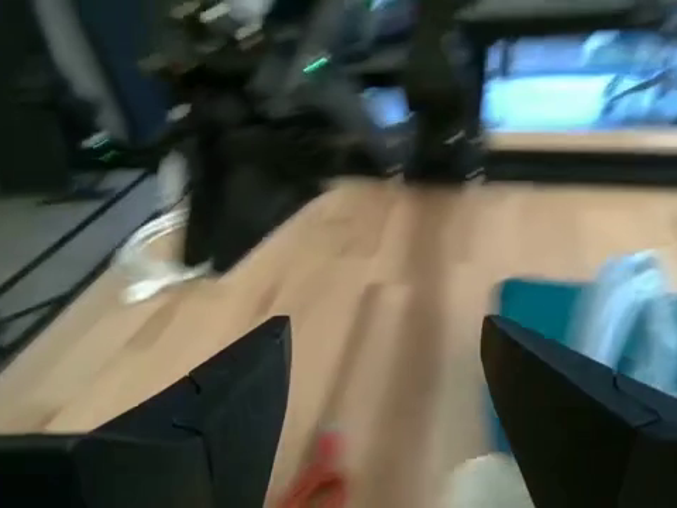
Estimate how far from the lens pixel column 444, row 264 is. Tell me briefly.
Estimated at 0.497 meters.

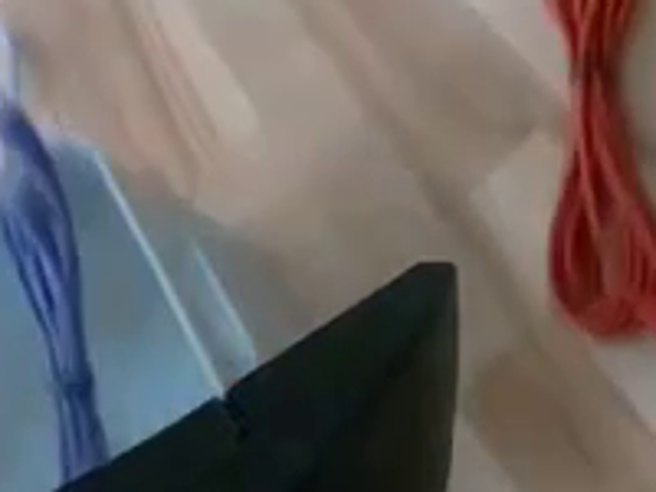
Estimate how far from the lens pixel column 523, row 359 is. Tell me briefly.
Estimated at 0.328 meters.

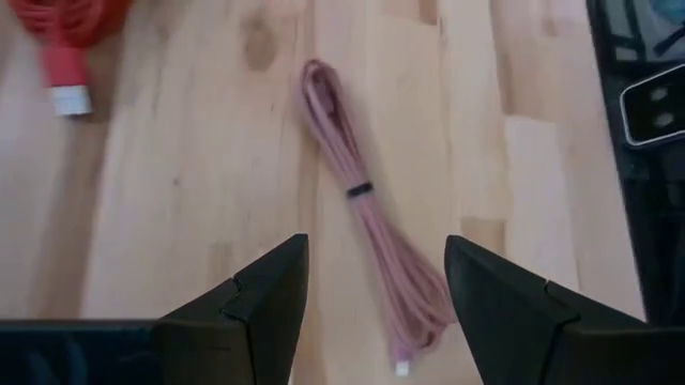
Estimate how far from the lens pixel column 271, row 215 is. Tell me briefly.
Estimated at 0.171 meters.

